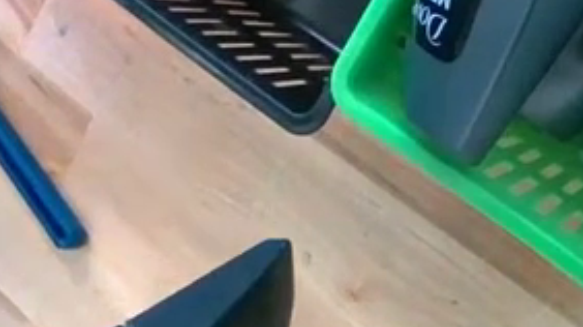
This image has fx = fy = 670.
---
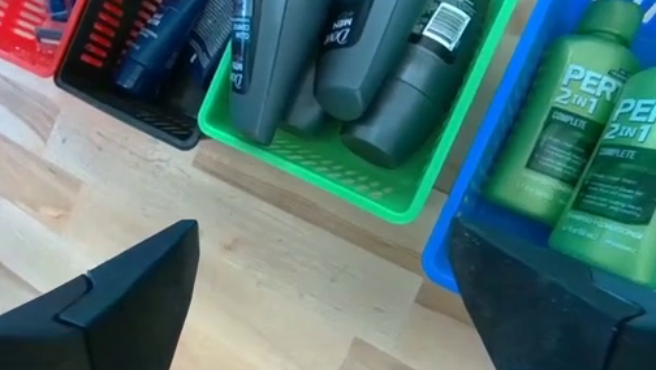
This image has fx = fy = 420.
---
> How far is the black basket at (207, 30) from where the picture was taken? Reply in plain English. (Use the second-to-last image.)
About 19.4 centimetres from the camera.
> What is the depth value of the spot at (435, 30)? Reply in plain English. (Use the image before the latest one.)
12.8 centimetres, roughly.
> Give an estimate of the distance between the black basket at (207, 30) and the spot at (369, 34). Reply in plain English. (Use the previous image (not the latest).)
Straight line: 5.9 centimetres.
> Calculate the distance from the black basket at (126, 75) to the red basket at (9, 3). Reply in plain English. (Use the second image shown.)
About 13.6 centimetres.
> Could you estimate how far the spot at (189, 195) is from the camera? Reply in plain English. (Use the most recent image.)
Maybe 26.5 centimetres.
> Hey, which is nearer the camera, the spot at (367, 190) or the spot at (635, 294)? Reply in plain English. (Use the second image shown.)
The spot at (635, 294), by the look of it.
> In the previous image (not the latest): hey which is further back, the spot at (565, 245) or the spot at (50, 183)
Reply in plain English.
That's the spot at (50, 183).
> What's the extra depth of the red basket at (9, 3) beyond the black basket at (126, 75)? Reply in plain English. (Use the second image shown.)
About 3.9 centimetres.
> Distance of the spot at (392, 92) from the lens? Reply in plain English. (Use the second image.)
Roughly 18.5 centimetres from the viewpoint.
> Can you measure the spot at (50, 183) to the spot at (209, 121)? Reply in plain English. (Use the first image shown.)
My estimate is 8.0 centimetres.
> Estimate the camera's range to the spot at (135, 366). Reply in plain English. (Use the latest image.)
Somewhere near 7.1 centimetres.
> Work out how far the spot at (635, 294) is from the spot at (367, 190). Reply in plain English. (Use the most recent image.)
About 12.6 centimetres, straight-line.
